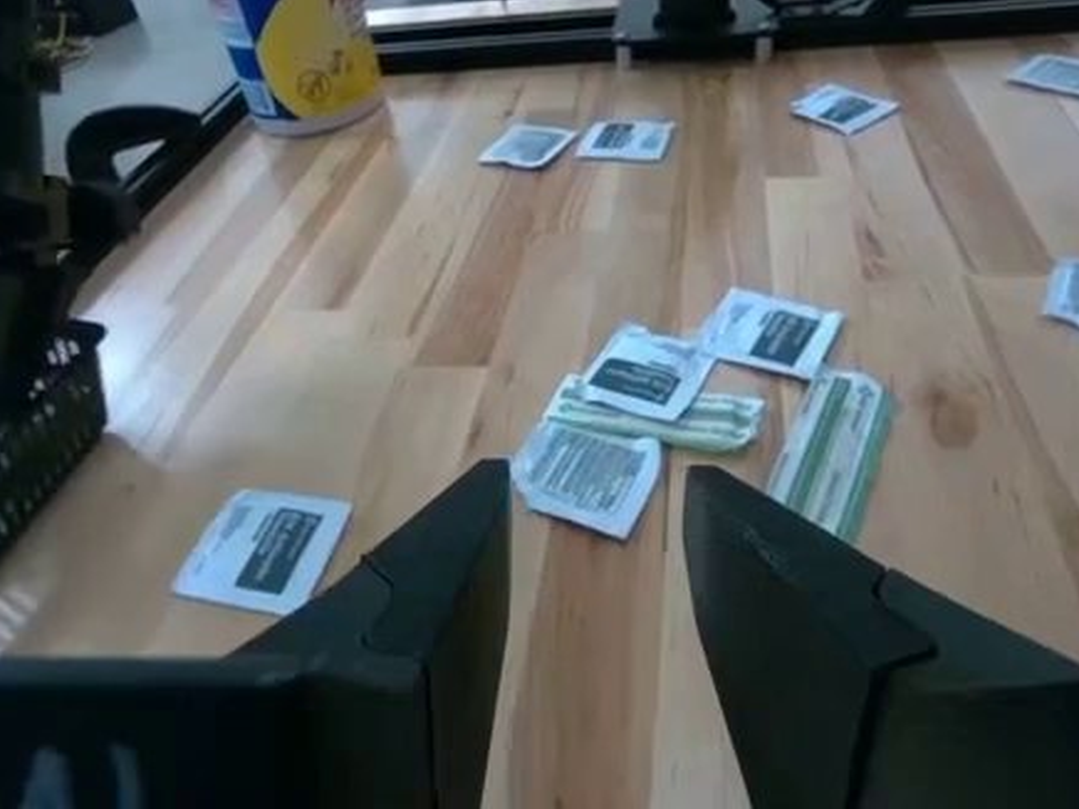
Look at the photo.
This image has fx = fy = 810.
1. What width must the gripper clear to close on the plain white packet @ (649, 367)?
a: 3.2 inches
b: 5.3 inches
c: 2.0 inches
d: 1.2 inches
c
